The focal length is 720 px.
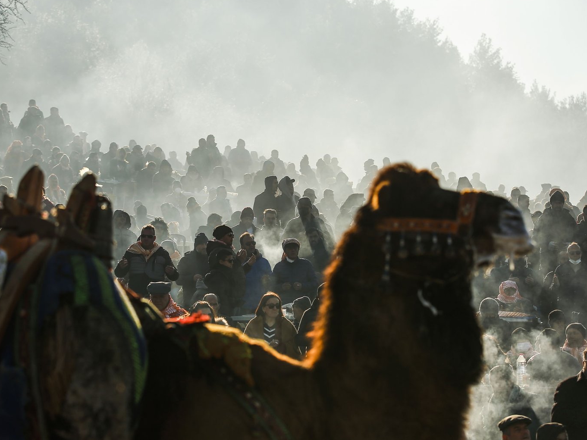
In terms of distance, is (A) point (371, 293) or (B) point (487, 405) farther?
(B) point (487, 405)

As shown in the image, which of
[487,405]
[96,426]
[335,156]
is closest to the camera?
[96,426]

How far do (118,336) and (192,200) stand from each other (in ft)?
43.3

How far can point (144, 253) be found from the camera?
10.5 metres

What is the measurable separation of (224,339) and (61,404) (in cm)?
77

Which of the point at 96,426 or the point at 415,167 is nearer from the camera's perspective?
the point at 96,426

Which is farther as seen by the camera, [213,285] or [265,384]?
[213,285]

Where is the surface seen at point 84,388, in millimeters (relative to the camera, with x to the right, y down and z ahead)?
(-804, 648, 2788)

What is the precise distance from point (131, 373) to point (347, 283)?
1.01m

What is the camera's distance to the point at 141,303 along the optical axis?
350cm

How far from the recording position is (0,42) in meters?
16.5

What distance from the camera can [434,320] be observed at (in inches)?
122

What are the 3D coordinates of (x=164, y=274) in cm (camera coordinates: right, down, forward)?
(-186, 79, 1049)

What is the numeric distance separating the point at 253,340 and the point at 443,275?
0.97 meters

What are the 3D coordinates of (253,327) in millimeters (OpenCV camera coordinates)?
(-489, 1310, 8823)

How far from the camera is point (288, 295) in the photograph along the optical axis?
1082 cm

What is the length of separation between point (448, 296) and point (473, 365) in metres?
0.31

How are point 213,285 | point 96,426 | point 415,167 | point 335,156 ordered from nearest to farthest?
1. point 96,426
2. point 415,167
3. point 213,285
4. point 335,156

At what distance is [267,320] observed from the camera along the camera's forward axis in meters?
8.88

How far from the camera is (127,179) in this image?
18624 mm

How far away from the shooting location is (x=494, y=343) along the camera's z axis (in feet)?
33.1

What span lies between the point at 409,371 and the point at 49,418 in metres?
1.50

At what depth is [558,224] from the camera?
44.2ft
